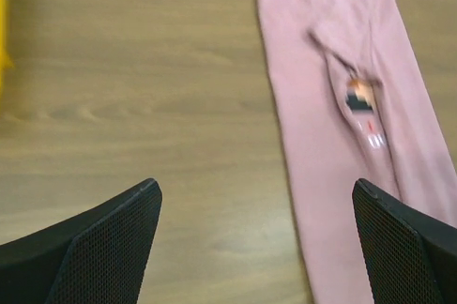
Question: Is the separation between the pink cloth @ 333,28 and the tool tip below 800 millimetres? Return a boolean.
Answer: True

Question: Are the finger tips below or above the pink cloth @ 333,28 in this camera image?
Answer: Below

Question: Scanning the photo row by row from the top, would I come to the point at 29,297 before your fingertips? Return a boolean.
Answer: False

